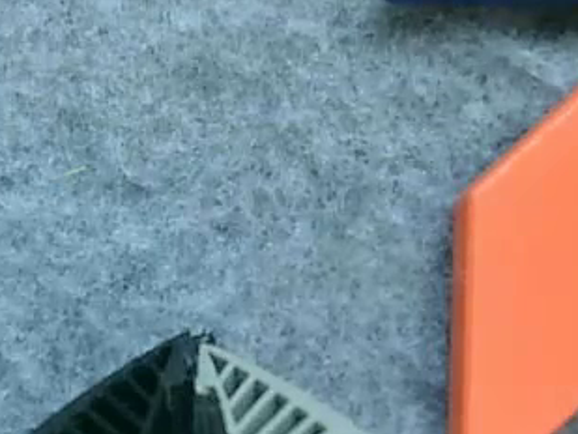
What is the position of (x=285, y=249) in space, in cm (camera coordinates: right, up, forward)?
(-0.1, -0.5, 13.6)

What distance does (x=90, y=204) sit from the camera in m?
0.135

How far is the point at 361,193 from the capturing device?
138 mm

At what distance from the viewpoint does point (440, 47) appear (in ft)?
0.463

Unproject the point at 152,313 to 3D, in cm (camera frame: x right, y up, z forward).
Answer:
(-2.2, -1.5, 13.3)

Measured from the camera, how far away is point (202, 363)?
119 millimetres

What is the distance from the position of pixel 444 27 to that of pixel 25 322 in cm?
8.3

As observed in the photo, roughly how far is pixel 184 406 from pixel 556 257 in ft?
0.196

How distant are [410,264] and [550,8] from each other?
0.158 ft

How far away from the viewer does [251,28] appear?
0.139 m

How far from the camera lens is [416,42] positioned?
5.55 inches

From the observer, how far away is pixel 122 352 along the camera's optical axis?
13.2 centimetres

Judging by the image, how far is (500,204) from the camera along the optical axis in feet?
0.425

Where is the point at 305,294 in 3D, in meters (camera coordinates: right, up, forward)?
(0.003, -0.012, 0.135)

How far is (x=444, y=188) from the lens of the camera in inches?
5.45

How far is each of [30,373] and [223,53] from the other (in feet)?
0.197

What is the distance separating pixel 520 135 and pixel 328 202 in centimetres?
3.3
